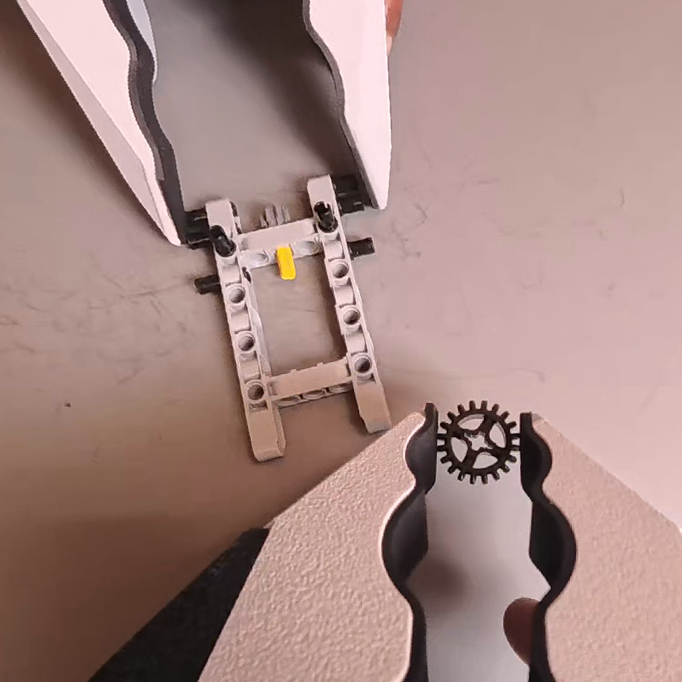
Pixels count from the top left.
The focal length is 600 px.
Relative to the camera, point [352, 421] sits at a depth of 186 millimetres.
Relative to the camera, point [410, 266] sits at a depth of 205 millimetres.
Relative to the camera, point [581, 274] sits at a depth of 192 millimetres.
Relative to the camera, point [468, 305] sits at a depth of 195 millimetres.
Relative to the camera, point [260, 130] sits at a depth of 236 millimetres.
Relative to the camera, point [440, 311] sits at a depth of 196 millimetres.
